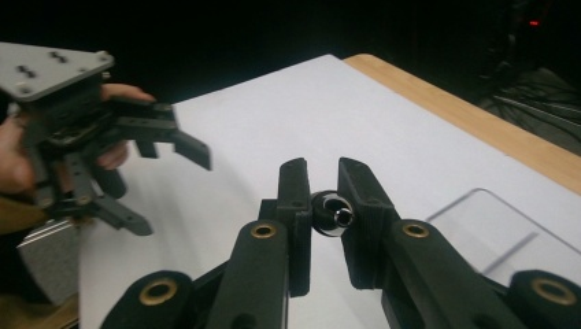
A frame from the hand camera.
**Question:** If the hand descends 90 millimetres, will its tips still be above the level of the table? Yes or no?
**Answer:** Yes

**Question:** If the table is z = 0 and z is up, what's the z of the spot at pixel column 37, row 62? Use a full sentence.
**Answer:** Relative to the table, the height of the spot at pixel column 37, row 62 is 190 millimetres.

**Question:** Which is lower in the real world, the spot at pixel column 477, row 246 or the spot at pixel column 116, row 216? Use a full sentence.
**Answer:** Of the spot at pixel column 477, row 246 and the spot at pixel column 116, row 216, the spot at pixel column 477, row 246 is lower.

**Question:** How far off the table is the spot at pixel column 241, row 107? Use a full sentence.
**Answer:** The spot at pixel column 241, row 107 is 0 millimetres above the table.

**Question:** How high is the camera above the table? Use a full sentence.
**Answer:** The camera is 272 millimetres above the table.

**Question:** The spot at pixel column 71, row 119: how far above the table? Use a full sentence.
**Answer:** The spot at pixel column 71, row 119 is 146 millimetres above the table.

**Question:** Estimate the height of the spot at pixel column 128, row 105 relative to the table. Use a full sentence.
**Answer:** The spot at pixel column 128, row 105 is 138 millimetres above the table.

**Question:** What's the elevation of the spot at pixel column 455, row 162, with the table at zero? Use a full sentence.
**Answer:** Relative to the table, the height of the spot at pixel column 455, row 162 is 0 millimetres.

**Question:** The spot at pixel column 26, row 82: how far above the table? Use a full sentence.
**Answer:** The spot at pixel column 26, row 82 is 185 millimetres above the table.

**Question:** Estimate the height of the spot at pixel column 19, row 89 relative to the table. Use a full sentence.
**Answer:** The spot at pixel column 19, row 89 is 183 millimetres above the table.

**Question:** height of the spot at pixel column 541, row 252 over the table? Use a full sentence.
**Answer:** Measured up from the table, the spot at pixel column 541, row 252 is at 96 millimetres.

